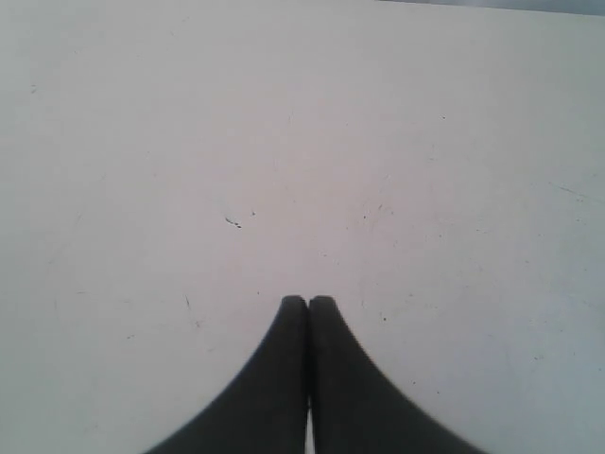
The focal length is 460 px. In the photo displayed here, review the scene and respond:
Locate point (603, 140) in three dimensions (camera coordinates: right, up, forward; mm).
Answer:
(286, 62, 444)

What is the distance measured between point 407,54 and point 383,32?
0.06 meters

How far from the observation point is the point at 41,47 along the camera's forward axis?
0.49 metres

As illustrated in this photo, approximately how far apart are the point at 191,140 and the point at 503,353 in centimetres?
27.5

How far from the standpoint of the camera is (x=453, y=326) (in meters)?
0.28

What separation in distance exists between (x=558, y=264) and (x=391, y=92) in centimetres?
23.9

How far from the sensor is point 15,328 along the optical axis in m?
0.25

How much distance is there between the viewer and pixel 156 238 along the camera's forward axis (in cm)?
30.5

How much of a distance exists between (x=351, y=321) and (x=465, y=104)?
0.973 ft

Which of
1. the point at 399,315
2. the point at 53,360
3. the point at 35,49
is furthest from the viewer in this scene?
the point at 35,49

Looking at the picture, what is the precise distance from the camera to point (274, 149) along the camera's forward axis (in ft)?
1.27

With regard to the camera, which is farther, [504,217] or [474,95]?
[474,95]

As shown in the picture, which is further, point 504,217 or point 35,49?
point 35,49

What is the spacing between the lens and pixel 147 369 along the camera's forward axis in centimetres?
24.4

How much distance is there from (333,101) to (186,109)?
0.14 m

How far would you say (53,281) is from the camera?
0.28 meters

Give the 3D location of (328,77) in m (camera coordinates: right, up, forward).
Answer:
(0.029, 0.137, 0.494)

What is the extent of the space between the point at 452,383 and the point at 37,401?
21.0 centimetres

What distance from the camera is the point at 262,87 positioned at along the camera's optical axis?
46.6 centimetres

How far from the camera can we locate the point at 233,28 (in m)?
0.57

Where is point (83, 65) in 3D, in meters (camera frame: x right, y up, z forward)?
(-0.215, 0.139, 0.466)

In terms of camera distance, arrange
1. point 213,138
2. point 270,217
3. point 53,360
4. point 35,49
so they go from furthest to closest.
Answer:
point 35,49 → point 213,138 → point 270,217 → point 53,360

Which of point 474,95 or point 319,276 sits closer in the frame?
point 319,276
